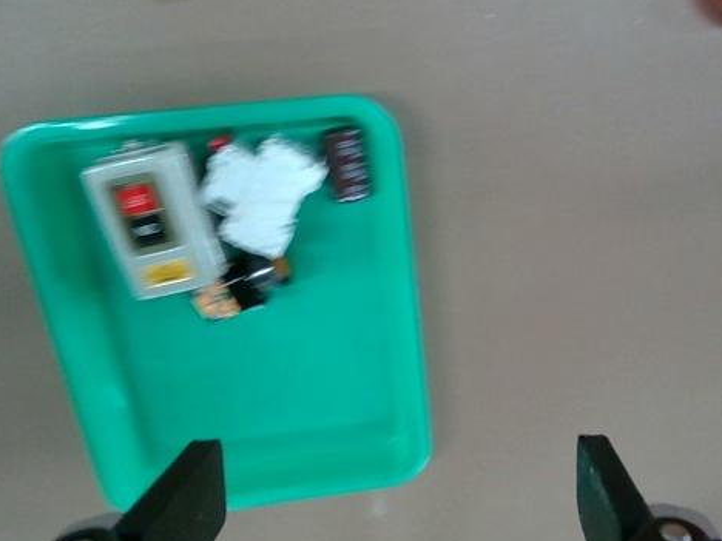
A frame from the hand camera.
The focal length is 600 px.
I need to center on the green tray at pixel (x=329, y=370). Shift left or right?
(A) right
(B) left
B
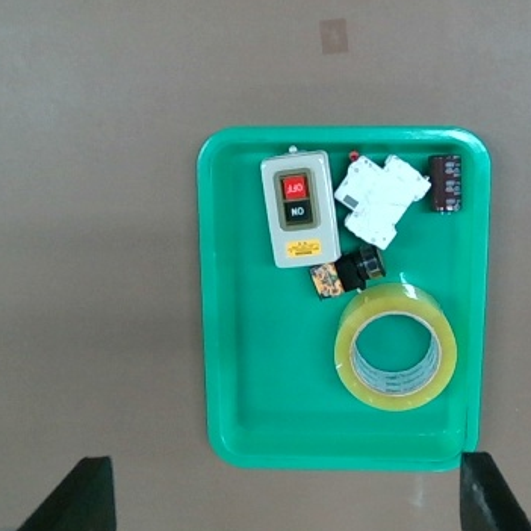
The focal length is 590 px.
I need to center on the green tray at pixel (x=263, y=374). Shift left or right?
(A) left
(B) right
A
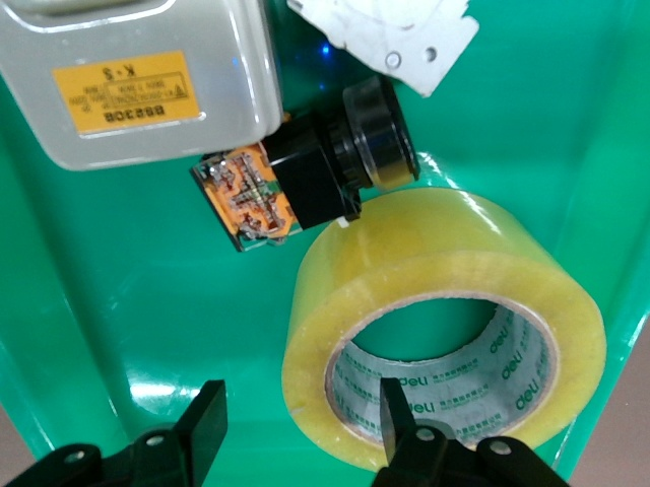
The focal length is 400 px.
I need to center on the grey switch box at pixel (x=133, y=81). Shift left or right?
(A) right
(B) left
B
